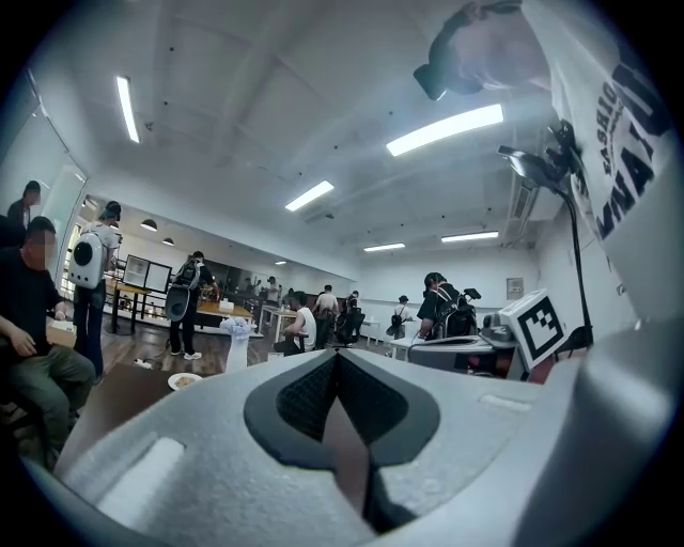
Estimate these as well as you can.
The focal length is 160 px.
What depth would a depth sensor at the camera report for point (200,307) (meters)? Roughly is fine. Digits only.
2.1

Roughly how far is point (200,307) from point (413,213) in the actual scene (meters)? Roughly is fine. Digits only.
4.6

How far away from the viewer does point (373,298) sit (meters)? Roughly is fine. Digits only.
5.5

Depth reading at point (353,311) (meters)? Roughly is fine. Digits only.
3.7

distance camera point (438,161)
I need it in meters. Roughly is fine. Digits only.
2.1

